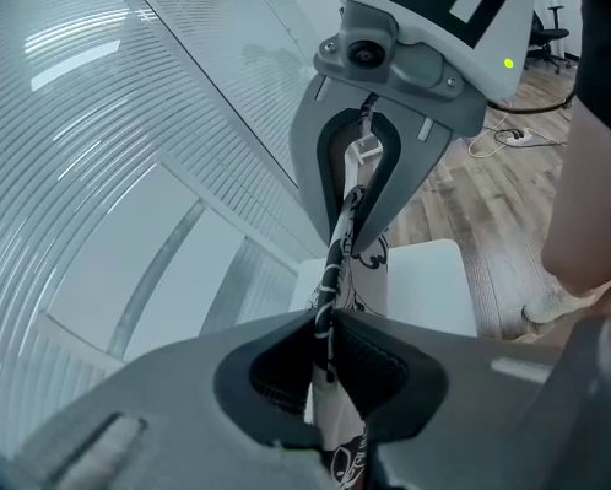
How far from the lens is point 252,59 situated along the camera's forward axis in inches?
21.69

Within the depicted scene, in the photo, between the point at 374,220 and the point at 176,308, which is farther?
the point at 176,308

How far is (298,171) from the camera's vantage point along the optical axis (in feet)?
0.411

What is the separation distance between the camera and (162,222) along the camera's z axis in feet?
0.933

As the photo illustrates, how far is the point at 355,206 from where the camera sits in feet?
0.417

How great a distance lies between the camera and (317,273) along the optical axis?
463mm

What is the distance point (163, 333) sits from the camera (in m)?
0.258

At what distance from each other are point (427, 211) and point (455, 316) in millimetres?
763

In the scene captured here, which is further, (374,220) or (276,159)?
(276,159)

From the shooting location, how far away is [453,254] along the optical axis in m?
0.302

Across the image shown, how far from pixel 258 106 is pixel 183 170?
0.458m

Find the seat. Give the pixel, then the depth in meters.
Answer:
[428,286], 0.305 meters

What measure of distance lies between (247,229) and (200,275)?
0.496 ft

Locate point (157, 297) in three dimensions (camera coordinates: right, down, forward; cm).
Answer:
(-24.4, 9.3, 26.4)

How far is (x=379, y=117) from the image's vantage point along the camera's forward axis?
3.77 inches

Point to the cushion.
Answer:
(347, 268)

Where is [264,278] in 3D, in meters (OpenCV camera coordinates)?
(-0.125, 0.102, 0.562)

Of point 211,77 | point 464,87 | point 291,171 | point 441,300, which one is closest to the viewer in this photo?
point 464,87

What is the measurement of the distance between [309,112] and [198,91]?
573mm
